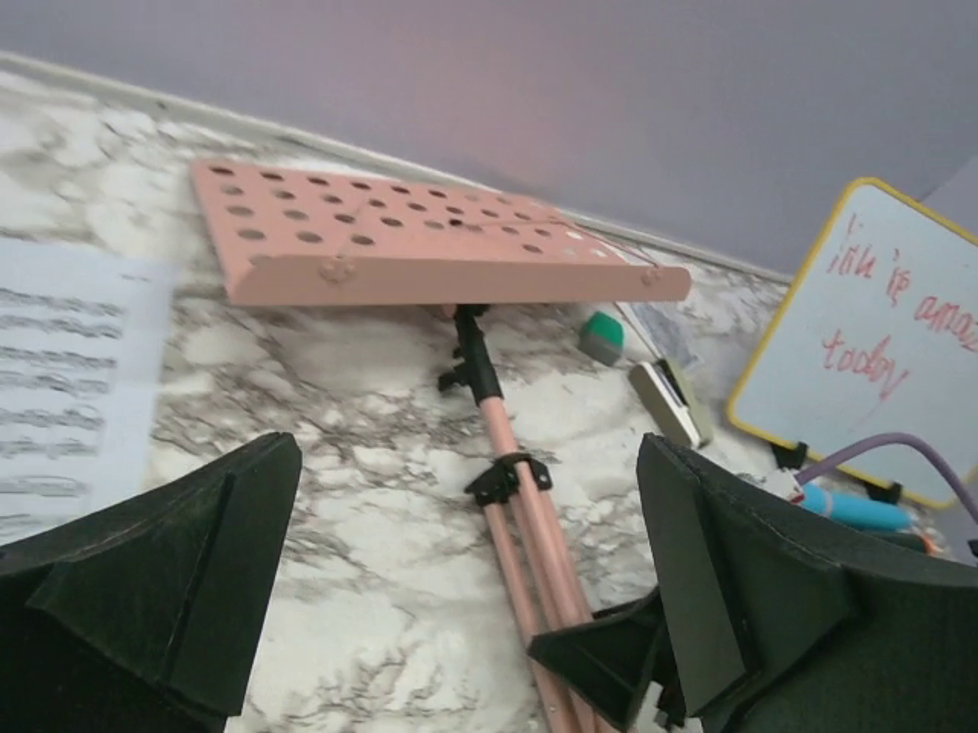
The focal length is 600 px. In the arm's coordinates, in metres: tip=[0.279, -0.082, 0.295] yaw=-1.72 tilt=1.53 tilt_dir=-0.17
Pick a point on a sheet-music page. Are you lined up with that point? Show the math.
Sheet-music page: pixel (83, 312)
Where the gripper would land if lowered vertically: (283, 671)
Error right in the picture ≈ -0.184 m
Error up in the picture ≈ 0.214 m
Picture right, in the arm's axes = (cos(yaw), sin(yaw)) = (cos(-1.72), sin(-1.72)) = (-0.149, -0.989)
Picture up, in the arm's axes = (-sin(yaw), cos(yaw)) = (0.989, -0.149)
Move = error right · picture right + error up · picture up = -0.184 · (-0.149, -0.989) + 0.214 · (0.989, -0.149) = (0.239, 0.150) m
Target = tip + move = (0.279, -0.082) + (0.239, 0.150) = (0.518, 0.068) m
Length of the move = √(0.239² + 0.150²) = 0.282 m
Lined up (within 0.02 m)? 0.282 ≥ 0.02, so no
